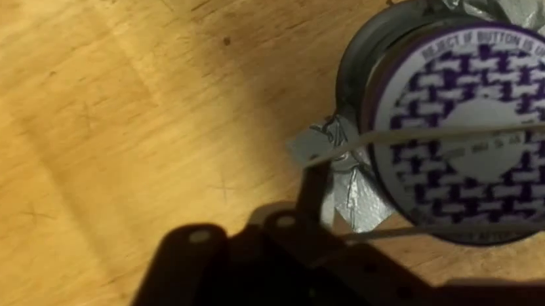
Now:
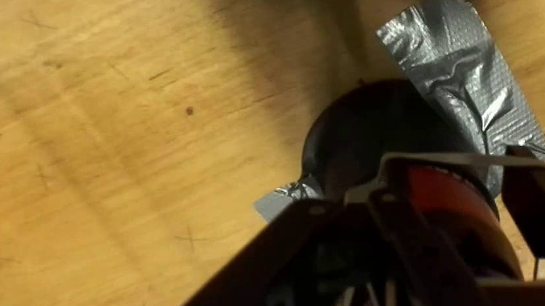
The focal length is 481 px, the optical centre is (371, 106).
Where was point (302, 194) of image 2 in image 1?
[338, 128]
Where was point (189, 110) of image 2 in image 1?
[227, 40]
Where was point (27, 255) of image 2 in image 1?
[63, 211]
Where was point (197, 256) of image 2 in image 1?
[229, 211]
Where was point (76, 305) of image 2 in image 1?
[104, 275]
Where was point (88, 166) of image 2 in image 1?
[130, 105]
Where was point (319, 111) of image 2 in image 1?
[350, 36]
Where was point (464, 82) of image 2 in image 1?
out of view
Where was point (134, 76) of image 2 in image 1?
[178, 8]
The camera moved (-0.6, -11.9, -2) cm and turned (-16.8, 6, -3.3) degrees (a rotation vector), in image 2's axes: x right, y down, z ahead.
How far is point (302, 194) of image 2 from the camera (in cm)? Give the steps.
In image 1: (338, 128)
Lens distortion: small
With the camera's turn undone = (338, 128) rotated by (16.8, -6, 3.3) degrees = (288, -20)
Disparity in y = -20 - 194 = -214 px
Pixels from centre = -20 - 106 = -126 px
Depth = (focal length × move down - pixels from centre × move ahead) / disparity = (481 × (-11.9) - (-126) × (-2)) / (-214) = (-5723.9 - 252) / (-214) = -5975.9 / (-214) = 27.9 cm
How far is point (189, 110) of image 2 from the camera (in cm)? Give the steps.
In image 1: (227, 40)
Lens distortion: small
With the camera's turn undone = (227, 40) rotated by (16.8, -6, 3.3) degrees = (162, -132)
Disparity in y = -132 - 110 = -242 px
Pixels from centre = -132 - 106 = -238 px
Depth = (focal length × move down - pixels from centre × move ahead) / disparity = (481 × (-11.9) - (-238) × (-2)) / (-242) = (-5723.9 - 476) / (-242) = -6199.9 / (-242) = 25.6 cm
